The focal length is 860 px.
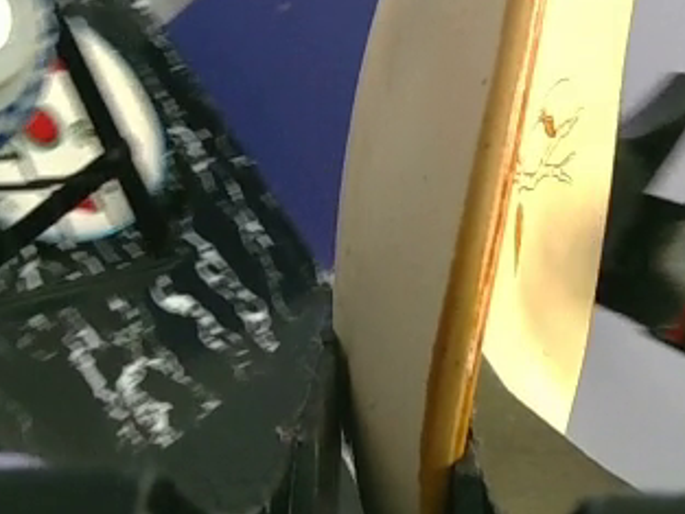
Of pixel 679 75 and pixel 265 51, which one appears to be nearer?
pixel 679 75

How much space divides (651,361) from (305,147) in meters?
0.38

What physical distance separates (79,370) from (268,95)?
1.048ft

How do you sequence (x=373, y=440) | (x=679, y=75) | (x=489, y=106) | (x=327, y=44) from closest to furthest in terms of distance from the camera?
1. (x=489, y=106)
2. (x=373, y=440)
3. (x=679, y=75)
4. (x=327, y=44)

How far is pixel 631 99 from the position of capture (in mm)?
719

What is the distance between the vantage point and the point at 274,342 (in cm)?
72.4

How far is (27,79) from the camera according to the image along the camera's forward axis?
12.16 inches

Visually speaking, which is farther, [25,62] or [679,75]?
[679,75]

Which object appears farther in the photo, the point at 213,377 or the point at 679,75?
the point at 213,377

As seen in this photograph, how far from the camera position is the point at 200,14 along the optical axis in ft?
2.57

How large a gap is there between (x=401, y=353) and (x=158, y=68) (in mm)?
712

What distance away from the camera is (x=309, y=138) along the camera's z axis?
2.556 ft

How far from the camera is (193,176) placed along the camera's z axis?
73.9cm

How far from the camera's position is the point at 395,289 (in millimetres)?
103

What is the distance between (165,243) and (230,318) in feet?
1.21

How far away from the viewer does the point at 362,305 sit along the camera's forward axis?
112 mm

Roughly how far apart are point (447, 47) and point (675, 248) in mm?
139

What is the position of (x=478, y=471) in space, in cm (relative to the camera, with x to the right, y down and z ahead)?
(1.3, 2.0, 8.1)

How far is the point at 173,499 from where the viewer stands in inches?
1.62

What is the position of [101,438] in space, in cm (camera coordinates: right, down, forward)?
(-15.4, 11.6, 56.8)

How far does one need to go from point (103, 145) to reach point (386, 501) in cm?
27.5

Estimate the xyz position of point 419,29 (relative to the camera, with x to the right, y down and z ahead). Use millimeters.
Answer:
(9, -28, 102)

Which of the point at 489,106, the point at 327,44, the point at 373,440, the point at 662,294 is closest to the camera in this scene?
the point at 489,106
